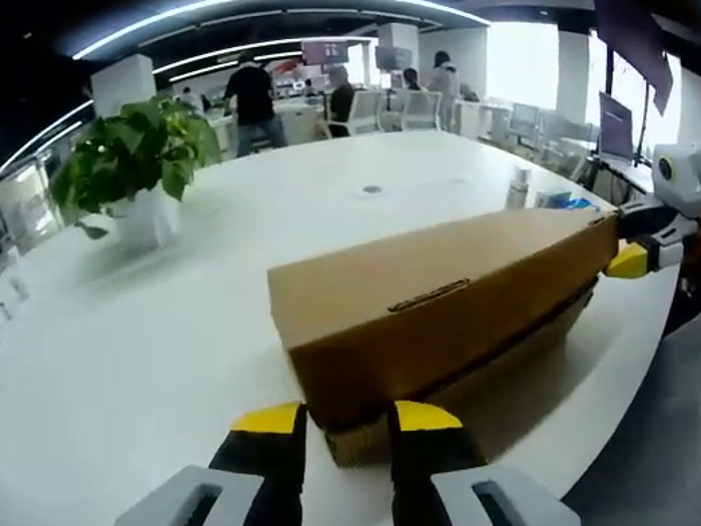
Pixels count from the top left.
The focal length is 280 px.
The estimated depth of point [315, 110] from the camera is 2800 millimetres.
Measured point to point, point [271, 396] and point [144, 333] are 212 millimetres apart.
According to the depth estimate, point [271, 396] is 231 millimetres from the camera.
